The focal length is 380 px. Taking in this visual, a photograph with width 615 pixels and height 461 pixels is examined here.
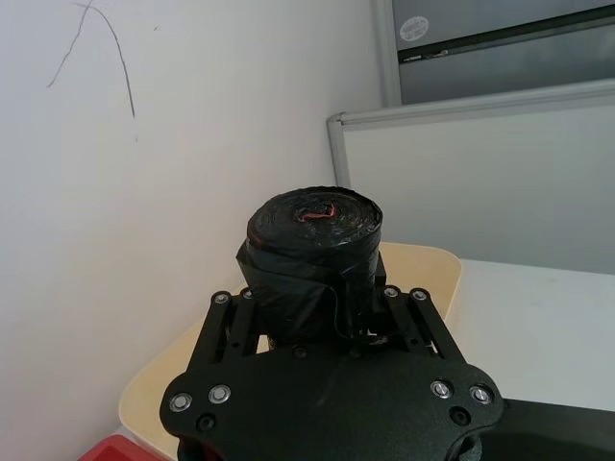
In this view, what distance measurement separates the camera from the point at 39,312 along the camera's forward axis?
0.349m

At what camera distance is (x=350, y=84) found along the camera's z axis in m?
0.844

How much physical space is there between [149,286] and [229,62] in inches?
12.28

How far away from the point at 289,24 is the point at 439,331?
1.983 feet

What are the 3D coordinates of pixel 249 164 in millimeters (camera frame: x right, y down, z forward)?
(-87, -102, 579)

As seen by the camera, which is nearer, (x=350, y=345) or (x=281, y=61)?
(x=350, y=345)

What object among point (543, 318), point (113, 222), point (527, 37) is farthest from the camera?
point (527, 37)

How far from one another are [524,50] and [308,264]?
3.003 feet

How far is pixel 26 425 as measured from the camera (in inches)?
13.50

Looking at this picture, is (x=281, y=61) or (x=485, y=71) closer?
(x=281, y=61)

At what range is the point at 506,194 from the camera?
2.209 feet

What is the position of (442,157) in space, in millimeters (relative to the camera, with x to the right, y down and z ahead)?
(252, -138, 698)

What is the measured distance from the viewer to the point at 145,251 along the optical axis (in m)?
0.443

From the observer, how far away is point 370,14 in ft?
2.972

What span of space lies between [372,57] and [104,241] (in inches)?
31.45

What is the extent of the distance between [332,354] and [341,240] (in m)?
0.037

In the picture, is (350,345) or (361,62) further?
(361,62)

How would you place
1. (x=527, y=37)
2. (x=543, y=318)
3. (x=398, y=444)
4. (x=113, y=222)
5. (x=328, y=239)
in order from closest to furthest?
(x=398, y=444) → (x=328, y=239) → (x=113, y=222) → (x=543, y=318) → (x=527, y=37)

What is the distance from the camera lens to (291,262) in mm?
126

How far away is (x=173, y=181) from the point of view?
45.9cm

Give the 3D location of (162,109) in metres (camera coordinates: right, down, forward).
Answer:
(-0.165, -0.139, 0.431)

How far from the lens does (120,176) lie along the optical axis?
1.311ft

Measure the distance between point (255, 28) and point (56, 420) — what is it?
536 mm
